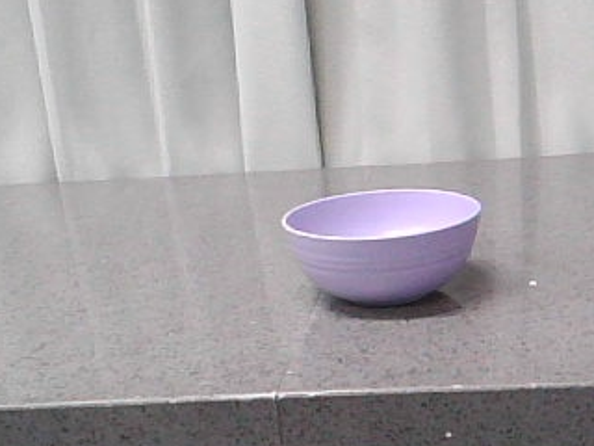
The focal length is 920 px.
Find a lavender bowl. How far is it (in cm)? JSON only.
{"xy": [377, 246], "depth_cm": 55.0}
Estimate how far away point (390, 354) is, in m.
0.527
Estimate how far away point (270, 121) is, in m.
1.077
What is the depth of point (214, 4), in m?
1.054
